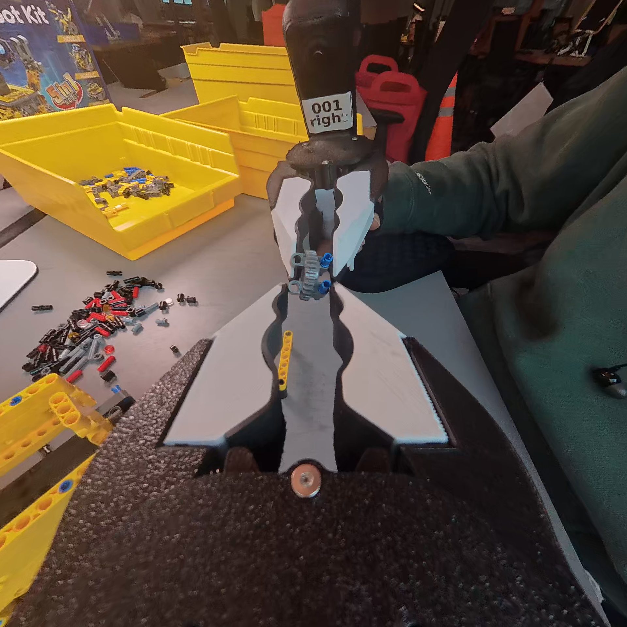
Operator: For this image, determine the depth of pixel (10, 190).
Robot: around 45.0 centimeters
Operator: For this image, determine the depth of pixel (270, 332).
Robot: around 9.8 centimeters
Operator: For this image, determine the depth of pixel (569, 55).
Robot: around 232.4 centimeters
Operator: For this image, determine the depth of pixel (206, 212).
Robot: around 39.5 centimeters
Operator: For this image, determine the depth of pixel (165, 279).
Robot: around 31.8 centimeters
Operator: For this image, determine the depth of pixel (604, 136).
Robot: around 24.6 centimeters
